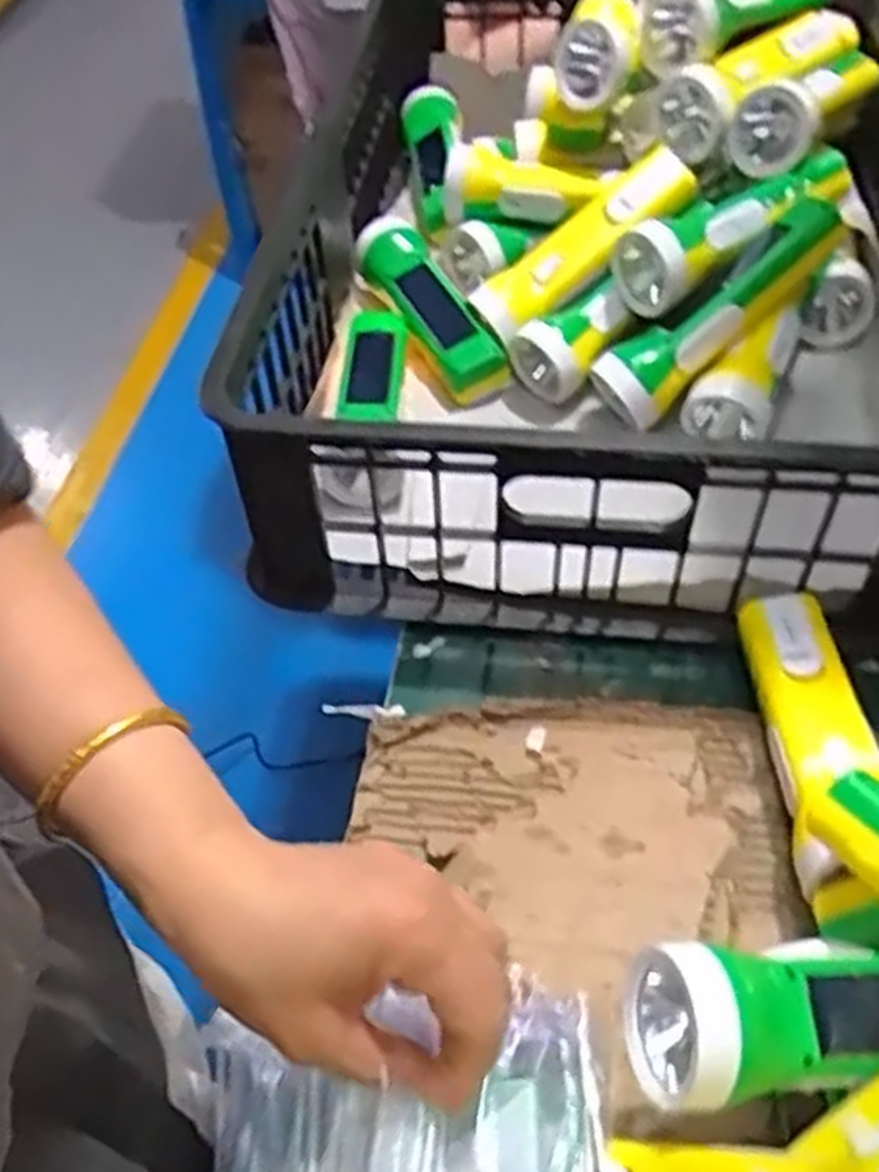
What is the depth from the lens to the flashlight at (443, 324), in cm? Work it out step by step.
Opposite edges: (373, 224), (493, 394)
Actual span parallel to the image plane ≈ 15.0 cm
Apparent span = √((493 - 373)² + (394 - 224)²) = 208 px
Focal length ≈ 980 px
Depth = focal length × actual span / apparent span = 980 × 15.0 / 208 = 70.7 cm
